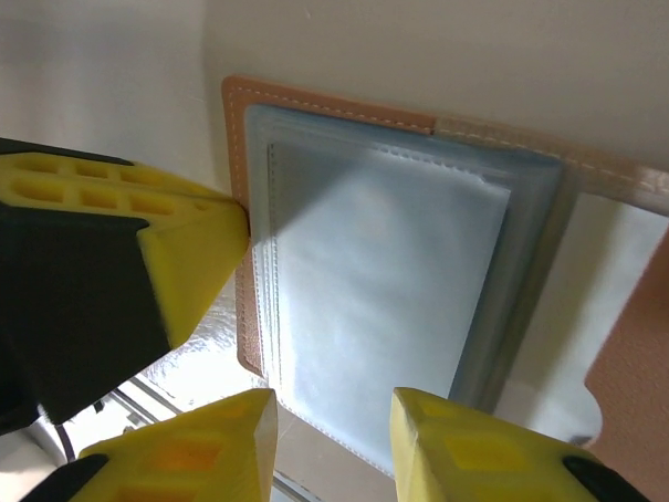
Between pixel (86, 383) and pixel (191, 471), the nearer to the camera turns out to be pixel (191, 471).
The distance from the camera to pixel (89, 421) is 35.1 centimeters.
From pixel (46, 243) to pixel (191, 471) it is 5.2 centimeters.
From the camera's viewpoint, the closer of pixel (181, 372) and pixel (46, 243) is pixel (46, 243).
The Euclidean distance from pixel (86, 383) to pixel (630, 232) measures 11.8 centimeters.
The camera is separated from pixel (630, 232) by 7.7 centimeters.
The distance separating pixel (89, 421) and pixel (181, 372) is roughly 20.5 centimeters.
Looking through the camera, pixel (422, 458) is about 6.4 centimeters away.
